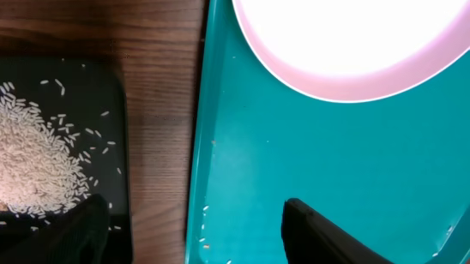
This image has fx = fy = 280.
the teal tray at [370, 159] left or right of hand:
Right
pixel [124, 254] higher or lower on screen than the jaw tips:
Lower
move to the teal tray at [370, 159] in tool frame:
Right 15.7 cm, down 7.8 cm and forward 13.5 cm
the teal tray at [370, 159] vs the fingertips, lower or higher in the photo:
Higher
